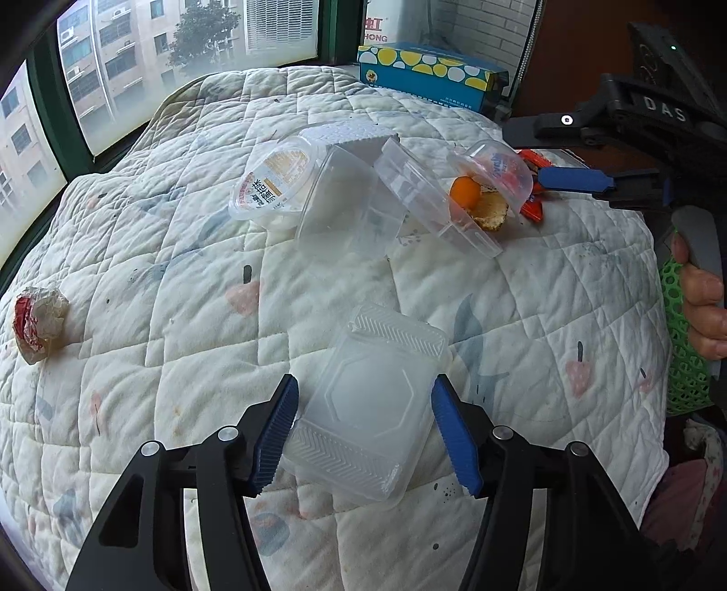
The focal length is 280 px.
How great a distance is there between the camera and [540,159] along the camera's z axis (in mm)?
217

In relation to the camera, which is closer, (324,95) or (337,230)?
(337,230)

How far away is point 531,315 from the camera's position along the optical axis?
0.156m

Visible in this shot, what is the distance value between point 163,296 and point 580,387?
0.272m

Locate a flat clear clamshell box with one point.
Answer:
(367,409)

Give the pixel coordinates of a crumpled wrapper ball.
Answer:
(38, 322)

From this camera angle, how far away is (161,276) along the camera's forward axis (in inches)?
6.11

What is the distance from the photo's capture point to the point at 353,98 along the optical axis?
0.313m

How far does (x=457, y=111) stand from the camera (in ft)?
1.021

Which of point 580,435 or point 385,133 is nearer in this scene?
point 580,435

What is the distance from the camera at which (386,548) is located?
9.1 cm

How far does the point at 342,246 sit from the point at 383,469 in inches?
5.05

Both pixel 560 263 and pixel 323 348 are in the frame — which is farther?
pixel 560 263

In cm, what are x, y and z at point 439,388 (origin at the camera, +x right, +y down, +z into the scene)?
(3.3, 3.4, 11.5)

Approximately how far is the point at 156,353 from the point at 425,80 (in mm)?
465

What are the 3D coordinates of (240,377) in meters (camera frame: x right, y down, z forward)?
(-0.061, 0.034, 0.128)

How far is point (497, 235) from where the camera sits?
0.188 m

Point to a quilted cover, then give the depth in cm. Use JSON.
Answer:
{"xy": [181, 254], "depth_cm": 16.5}

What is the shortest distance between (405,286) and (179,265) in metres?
0.151

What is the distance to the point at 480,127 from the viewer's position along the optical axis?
0.958ft
